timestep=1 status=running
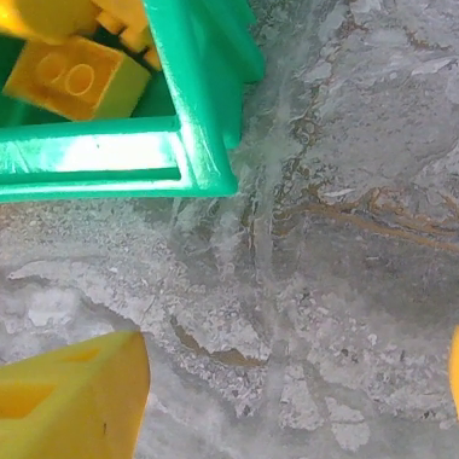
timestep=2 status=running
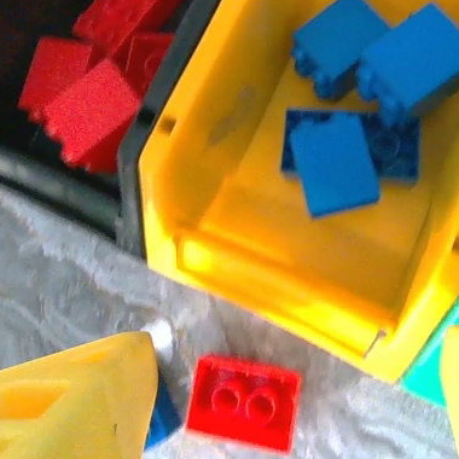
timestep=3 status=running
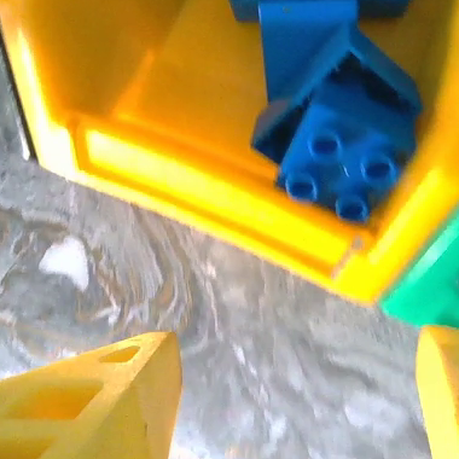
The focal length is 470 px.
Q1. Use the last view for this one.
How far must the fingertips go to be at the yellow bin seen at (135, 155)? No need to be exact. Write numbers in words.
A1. Eight centimetres.

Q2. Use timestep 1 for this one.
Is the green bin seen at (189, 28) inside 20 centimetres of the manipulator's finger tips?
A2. Yes.

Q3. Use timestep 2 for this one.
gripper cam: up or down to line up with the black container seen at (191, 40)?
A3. Up.

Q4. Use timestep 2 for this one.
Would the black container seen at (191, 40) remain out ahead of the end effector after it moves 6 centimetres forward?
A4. Yes.

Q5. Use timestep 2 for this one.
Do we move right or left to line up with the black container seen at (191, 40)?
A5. Left.

